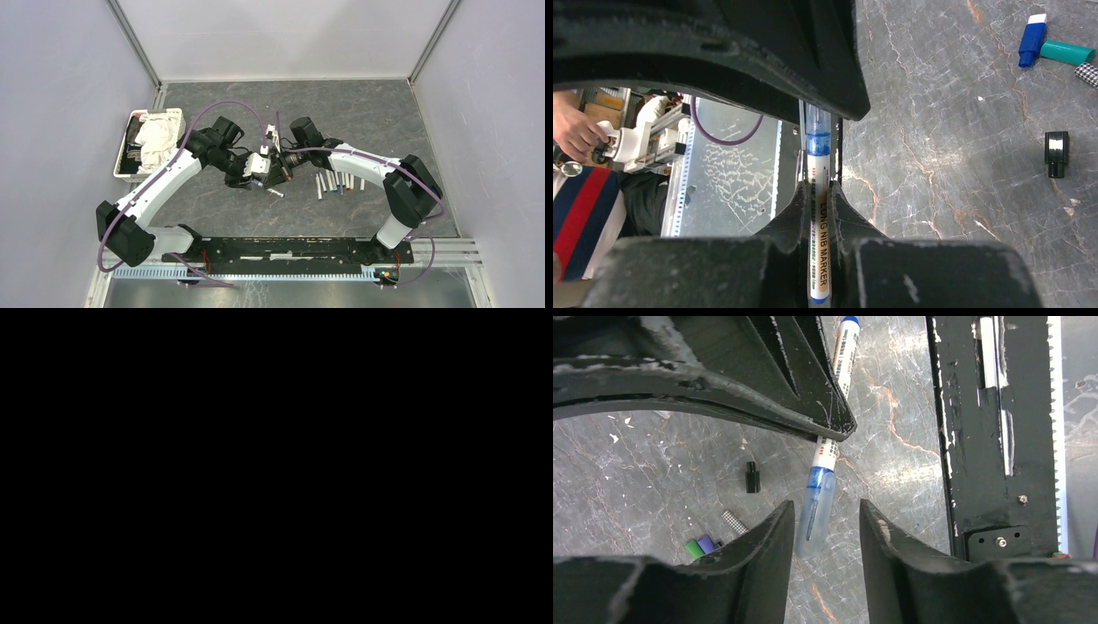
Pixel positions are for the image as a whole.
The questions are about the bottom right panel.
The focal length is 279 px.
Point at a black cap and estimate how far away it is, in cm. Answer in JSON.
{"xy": [753, 477], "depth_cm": 29.8}
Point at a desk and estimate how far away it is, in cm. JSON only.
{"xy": [650, 477], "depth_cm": 30.8}
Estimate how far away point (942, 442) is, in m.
0.30
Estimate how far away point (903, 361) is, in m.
0.29
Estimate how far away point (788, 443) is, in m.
0.30
